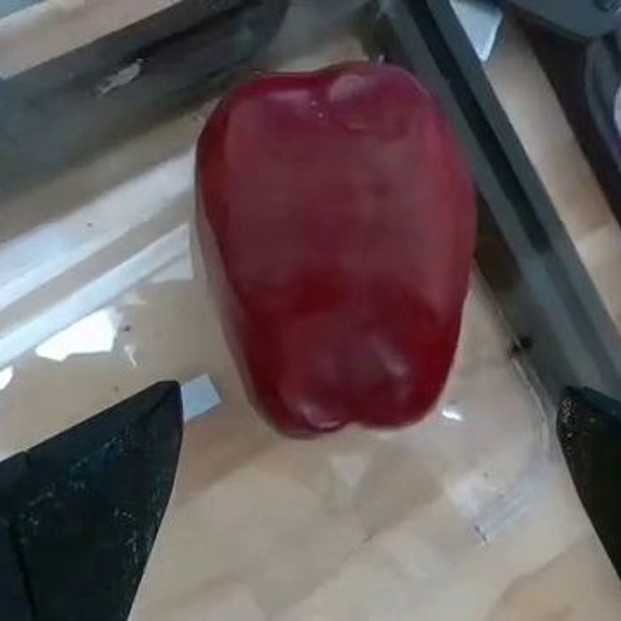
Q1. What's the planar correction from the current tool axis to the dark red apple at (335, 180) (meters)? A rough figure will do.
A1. left: 0.01 / up: 0.04

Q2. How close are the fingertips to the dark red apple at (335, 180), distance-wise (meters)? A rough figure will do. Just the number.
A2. 0.05

